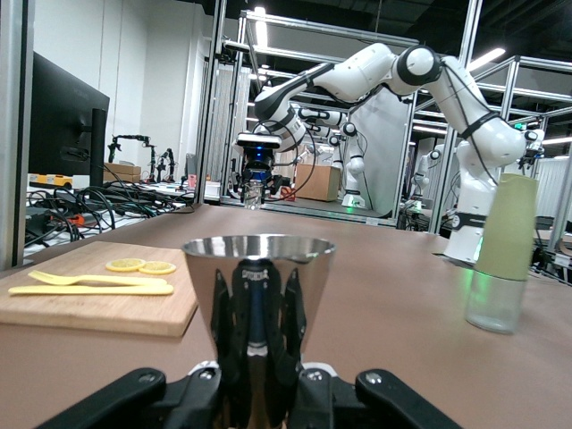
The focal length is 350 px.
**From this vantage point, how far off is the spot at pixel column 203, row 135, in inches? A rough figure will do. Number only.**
65

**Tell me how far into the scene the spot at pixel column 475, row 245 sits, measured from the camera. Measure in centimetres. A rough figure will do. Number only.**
98

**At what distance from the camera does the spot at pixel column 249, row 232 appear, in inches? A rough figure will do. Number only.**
42

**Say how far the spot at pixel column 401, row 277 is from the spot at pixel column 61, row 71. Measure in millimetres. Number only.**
1114

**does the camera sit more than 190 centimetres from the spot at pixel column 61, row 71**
No

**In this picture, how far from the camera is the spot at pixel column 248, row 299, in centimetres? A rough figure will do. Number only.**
9

